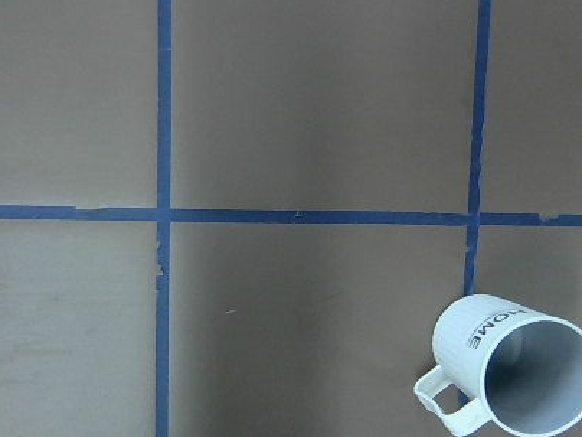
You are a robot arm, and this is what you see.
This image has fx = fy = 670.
Prompt: Range to the spot at [215, 205]? Answer in centimetres.
Response: ~50.3cm.

Prompt: What's the camera depth reading for the spot at [10, 186]? Answer in centimetres.
Response: ~47.8cm.

Prompt: How far does the camera sit from the spot at [327, 168]? Answer in centimetres.
Response: ~51.4cm.

Prompt: what depth is the spot at [84, 407] at
Answer in centimetres.
Response: ~50.0cm.

Prompt: What is the distance between the camera and the spot at [136, 72]? Answer in centimetres.
Response: ~48.5cm.

Prompt: Give the depth of the spot at [156, 251] relative to the camera. Answer in centimetres.
Response: ~49.8cm.

Prompt: From the viewpoint of this shot, is the spot at [195, 238] under 90cm away? Yes or no?
Response: Yes.

